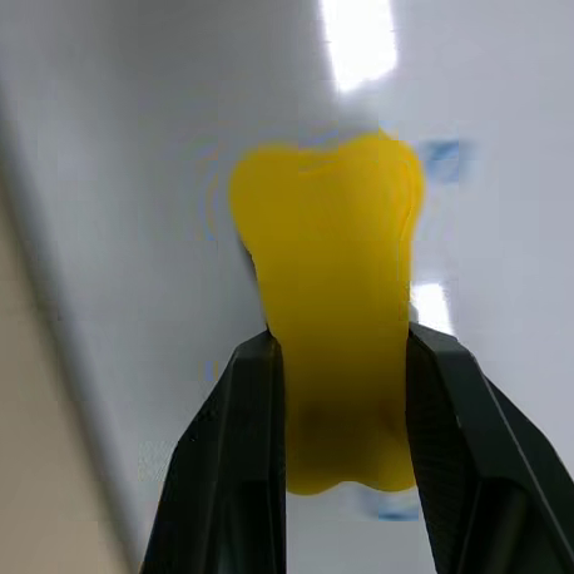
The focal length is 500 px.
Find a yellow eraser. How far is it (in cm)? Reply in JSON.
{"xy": [331, 302], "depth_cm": 8.6}
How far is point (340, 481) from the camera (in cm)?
9.4
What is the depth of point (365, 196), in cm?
8.5
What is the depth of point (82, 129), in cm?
10.6
